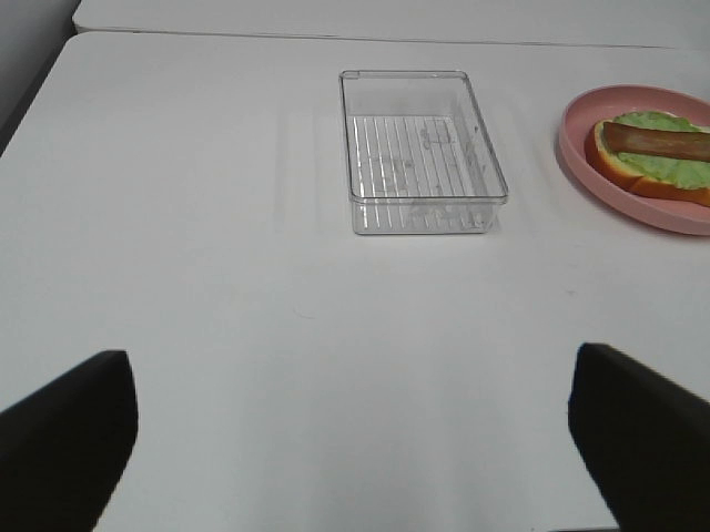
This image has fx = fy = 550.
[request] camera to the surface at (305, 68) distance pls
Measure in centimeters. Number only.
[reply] 63.8
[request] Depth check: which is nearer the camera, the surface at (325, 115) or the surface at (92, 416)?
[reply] surface at (92, 416)
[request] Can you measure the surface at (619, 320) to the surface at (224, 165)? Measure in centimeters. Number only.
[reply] 36.6
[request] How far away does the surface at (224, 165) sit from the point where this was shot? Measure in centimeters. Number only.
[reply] 52.0
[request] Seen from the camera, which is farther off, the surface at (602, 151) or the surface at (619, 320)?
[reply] surface at (602, 151)
